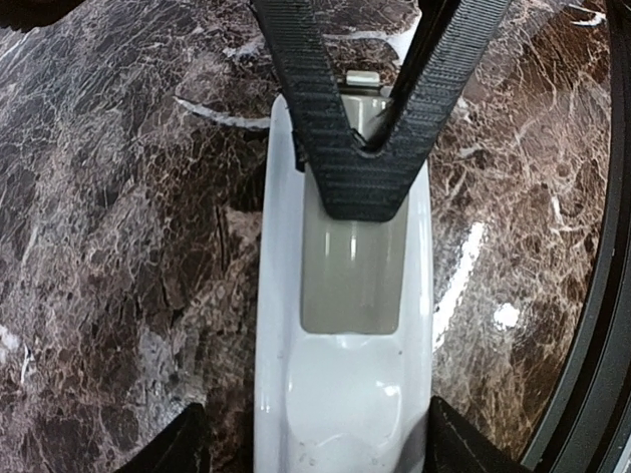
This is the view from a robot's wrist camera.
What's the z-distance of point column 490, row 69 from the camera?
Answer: About 0.13 m
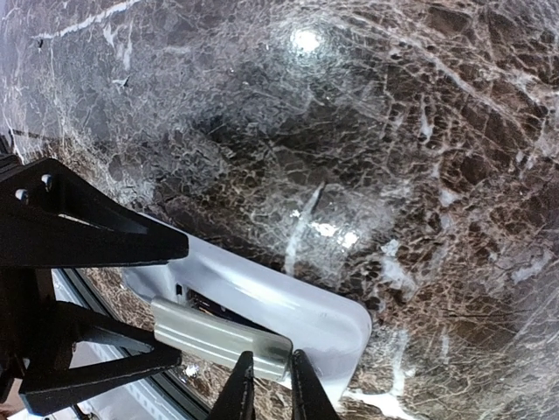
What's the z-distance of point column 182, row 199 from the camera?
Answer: About 0.14 m
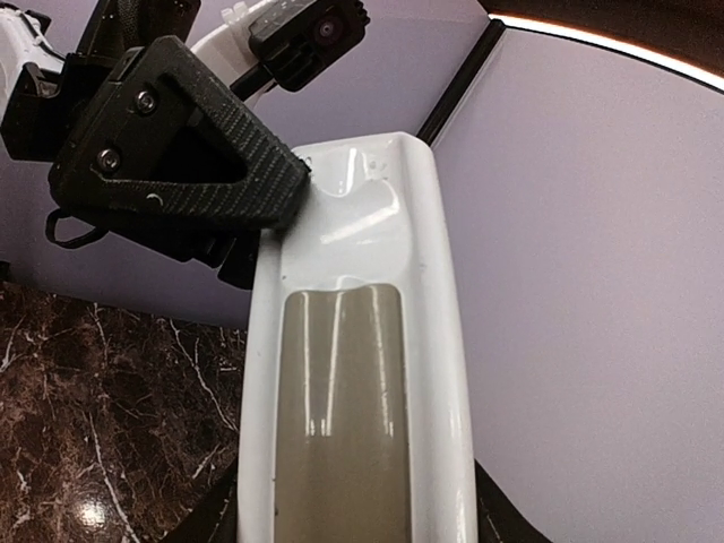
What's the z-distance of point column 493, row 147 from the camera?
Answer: About 0.75 m
